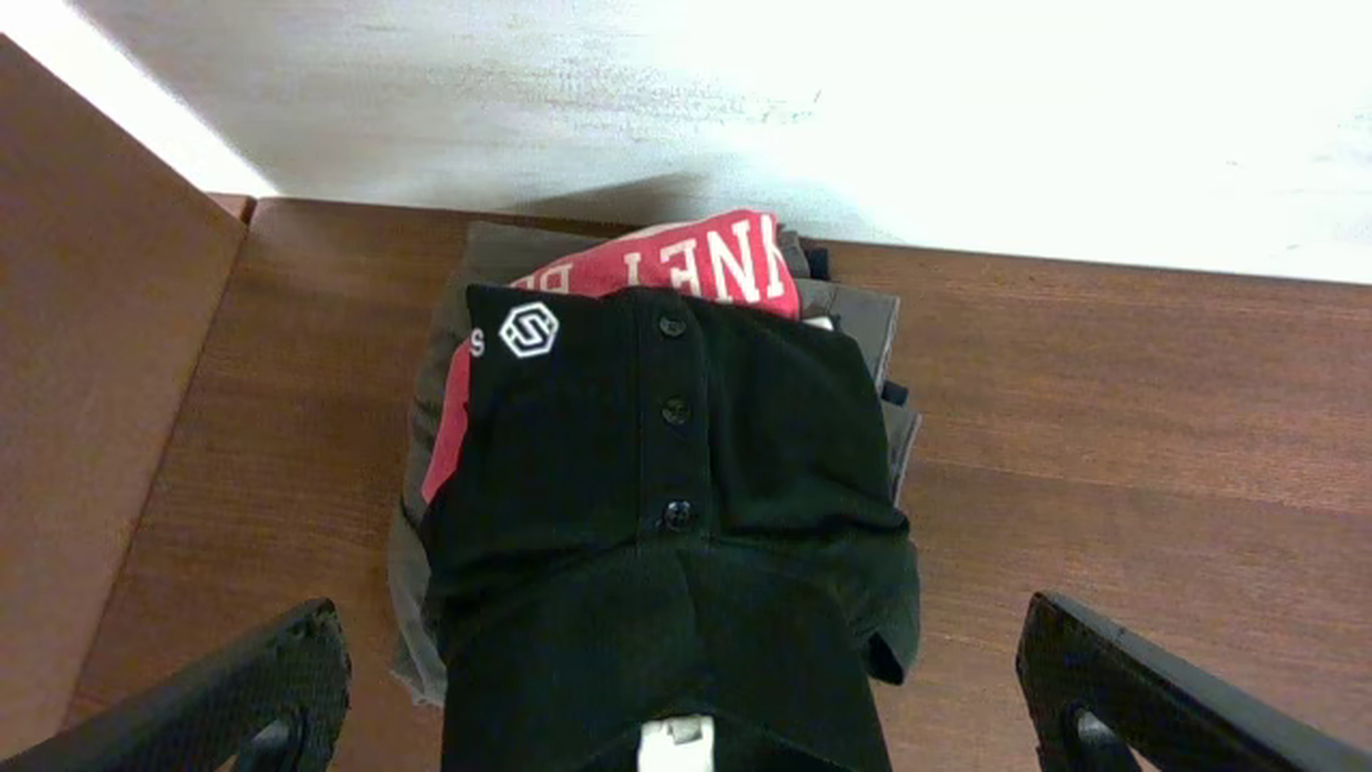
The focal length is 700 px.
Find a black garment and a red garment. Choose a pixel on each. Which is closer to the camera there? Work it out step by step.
Black garment: at (669, 547), depth ≈ 26.7 cm
Red garment: at (712, 258), depth ≈ 34.6 cm
Compare the depths: 26.7 < 34.6
Closer: black garment
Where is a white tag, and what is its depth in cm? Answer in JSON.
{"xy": [689, 730], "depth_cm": 27.6}
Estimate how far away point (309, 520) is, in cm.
44.6
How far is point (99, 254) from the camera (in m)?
0.413
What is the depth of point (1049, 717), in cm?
8.8
